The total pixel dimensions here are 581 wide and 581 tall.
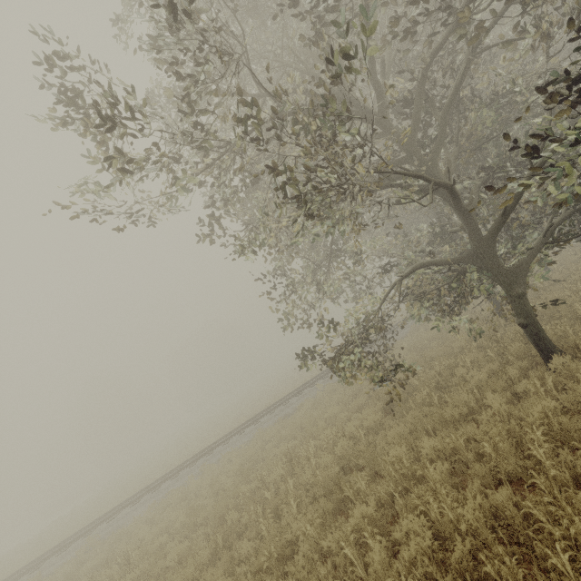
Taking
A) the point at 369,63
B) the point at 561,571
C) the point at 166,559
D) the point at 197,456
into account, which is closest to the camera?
the point at 561,571

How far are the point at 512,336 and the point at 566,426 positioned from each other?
479 centimetres

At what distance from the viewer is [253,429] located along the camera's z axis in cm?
1764

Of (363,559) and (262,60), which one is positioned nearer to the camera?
(363,559)

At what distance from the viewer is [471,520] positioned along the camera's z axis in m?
4.02

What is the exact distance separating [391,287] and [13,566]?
30.4 m

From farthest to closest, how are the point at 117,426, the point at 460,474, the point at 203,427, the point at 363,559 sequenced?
the point at 117,426
the point at 203,427
the point at 460,474
the point at 363,559

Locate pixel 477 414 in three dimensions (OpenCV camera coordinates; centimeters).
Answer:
(456, 302, 707)

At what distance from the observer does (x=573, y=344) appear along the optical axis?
645cm

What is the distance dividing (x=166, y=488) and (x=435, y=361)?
15.5 m

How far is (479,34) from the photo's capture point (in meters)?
5.29

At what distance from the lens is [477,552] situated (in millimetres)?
3771

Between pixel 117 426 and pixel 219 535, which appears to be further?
pixel 117 426

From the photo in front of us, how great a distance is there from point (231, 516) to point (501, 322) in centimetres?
1144

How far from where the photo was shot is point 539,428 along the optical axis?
493 centimetres

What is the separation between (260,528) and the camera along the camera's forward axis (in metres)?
7.28

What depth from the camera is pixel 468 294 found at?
7.69 metres

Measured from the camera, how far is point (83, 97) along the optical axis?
5.07m

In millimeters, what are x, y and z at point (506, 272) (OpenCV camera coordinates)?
(5326, -437, 7176)

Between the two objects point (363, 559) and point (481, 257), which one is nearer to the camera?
point (363, 559)
